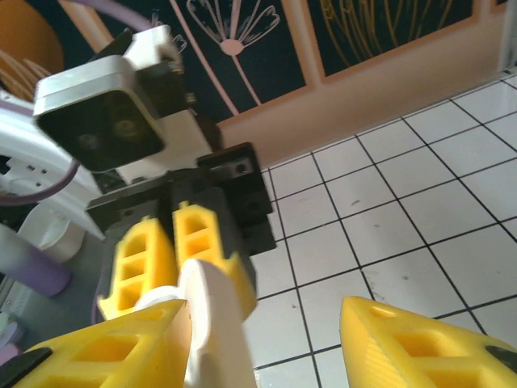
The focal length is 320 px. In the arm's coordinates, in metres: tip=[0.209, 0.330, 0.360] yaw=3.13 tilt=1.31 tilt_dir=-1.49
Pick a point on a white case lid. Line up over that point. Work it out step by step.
White case lid: at (212, 319)
Going straight down, the gripper lands: below the picture
Gap right in the picture ≈ -0.014 m
Gap up in the picture ≈ -0.002 m
Picture right, in the arm's axes = (cos(yaw), sin(yaw)) = (cos(3.13), sin(3.13)) = (-1.000, 0.012)
Picture up, in the arm's axes = (-sin(yaw), cos(yaw)) = (-0.012, -1.000)
Move = gap right * picture right + gap up * picture up = -0.014 * (-1.000, 0.012) + (-0.002) * (-0.012, -1.000) = (0.014, 0.002) m
Target = tip + move = (0.209, 0.330) + (0.014, 0.002) = (0.223, 0.332) m
Distance to move = sqrt(0.014^2 + 0.002^2) = 0.014 m
Lined up before the move (within 0.02 m)? 0.014 < 0.02, so yes
